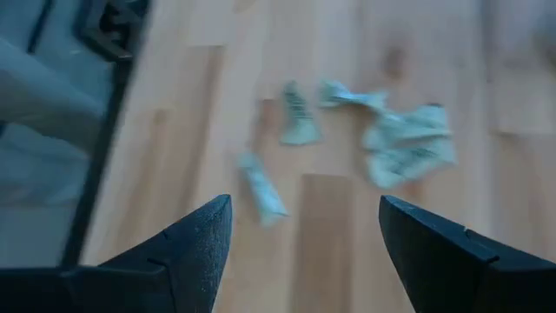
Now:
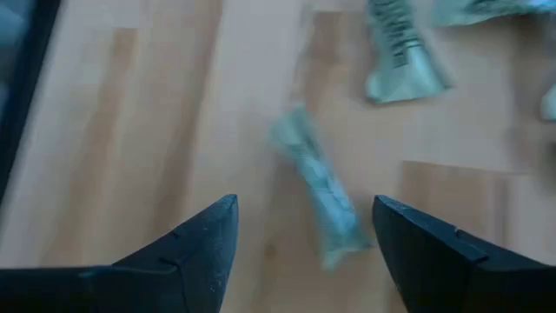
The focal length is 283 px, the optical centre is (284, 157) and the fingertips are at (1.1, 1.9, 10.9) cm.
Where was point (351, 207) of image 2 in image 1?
[277, 196]
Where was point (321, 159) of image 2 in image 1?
[261, 173]
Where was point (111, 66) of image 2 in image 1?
[154, 130]
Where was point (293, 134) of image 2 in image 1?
[248, 162]
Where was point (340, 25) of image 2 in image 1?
[273, 106]
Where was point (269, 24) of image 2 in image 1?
[238, 106]
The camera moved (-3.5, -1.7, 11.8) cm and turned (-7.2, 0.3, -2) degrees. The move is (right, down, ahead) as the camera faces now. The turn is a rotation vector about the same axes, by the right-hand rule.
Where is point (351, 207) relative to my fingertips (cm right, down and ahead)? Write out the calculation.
Match in image 1: (277, 196)
Lens distortion: small
Without the rotation = (277, 196) rotated by (7.2, -0.3, 2) degrees = (275, 160)
Parallax in x = 275 − 351 = -76 px
Pixels from centre = 275 − 284 = -9 px
Depth = (focal length × move right − pixels from centre × move ahead) / parallax = (283 × (-3.5) − (-9) × 11.8) / (-76) = (-990.5 − (-106.2)) / (-76) = -884.3 / (-76) = 11.6 cm
Right of the camera = (x − centre x) × depth / focal length = (351 − 284) × 11.6 / 283 = 2.7 cm
Down from the camera = (y − centre y) × depth / focal length = (207 − 157) × 11.6 / 283 = 2.0 cm
Offset = (right, down, depth) − fingertips = (2.7, 2.0, 11.6) − (1.1, 1.9, 10.9) = (1.6, 0.1, 0.7) cm
Between the fingers? maybe
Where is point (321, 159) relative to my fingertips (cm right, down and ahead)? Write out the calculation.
Match in image 1: (261, 173)
Lens distortion: small
Without the rotation = (261, 173) rotated by (7.2, -0.3, 2) degrees = (260, 137)
Parallax in x = 260 − 321 = -61 px
Pixels from centre = 260 − 284 = -24 px
Depth = (focal length × move right − pixels from centre × move ahead) / parallax = (283 × (-3.5) − (-24) × 11.8) / (-61) = (-990.5 − (-283.2)) / (-61) = -707.3 / (-61) = 11.6 cm
Right of the camera = (x − centre x) × depth / focal length = (321 − 284) × 11.6 / 283 = 1.5 cm
Down from the camera = (y − centre y) × depth / focal length = (159 − 157) × 11.6 / 283 = 0.1 cm
Offset = (right, down, depth) − fingertips = (1.5, 0.1, 11.6) − (1.1, 1.9, 10.9) = (0.4, -1.8, 0.7) cm
Between the fingers? maybe
